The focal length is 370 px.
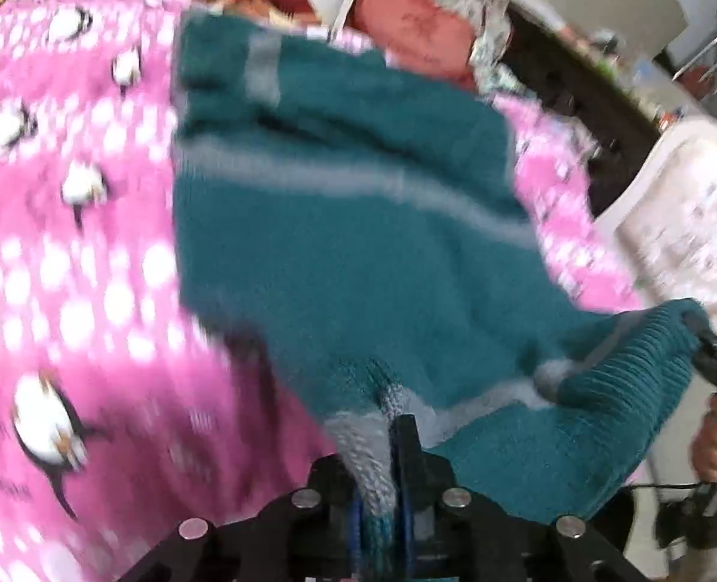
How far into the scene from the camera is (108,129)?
0.196 metres

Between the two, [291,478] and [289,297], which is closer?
[291,478]

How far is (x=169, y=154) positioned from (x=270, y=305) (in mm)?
127

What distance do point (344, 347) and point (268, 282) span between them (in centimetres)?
5.5

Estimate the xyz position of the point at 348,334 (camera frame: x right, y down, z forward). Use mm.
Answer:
(-6, 25, 209)

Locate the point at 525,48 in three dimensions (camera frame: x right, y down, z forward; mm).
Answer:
(603, -946, 1063)

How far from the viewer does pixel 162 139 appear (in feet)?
0.697

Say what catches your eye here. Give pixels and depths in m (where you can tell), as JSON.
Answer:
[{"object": "pink penguin bedspread", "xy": [26, 240]}, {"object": "red heart cushion", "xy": [414, 25], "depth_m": 0.747}, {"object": "teal knitted sweater", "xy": [359, 215], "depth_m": 0.271}]

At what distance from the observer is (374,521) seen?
77 millimetres

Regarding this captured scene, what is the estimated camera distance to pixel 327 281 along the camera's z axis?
0.224 m

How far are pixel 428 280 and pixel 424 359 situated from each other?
0.220ft

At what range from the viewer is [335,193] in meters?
0.271

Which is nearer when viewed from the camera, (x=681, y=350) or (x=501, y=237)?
(x=681, y=350)

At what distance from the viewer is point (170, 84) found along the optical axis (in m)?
0.240

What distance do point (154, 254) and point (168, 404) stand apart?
7.8 centimetres

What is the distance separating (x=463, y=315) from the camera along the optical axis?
26.7 centimetres

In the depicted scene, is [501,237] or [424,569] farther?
[501,237]

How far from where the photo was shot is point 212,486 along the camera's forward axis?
5.26 inches
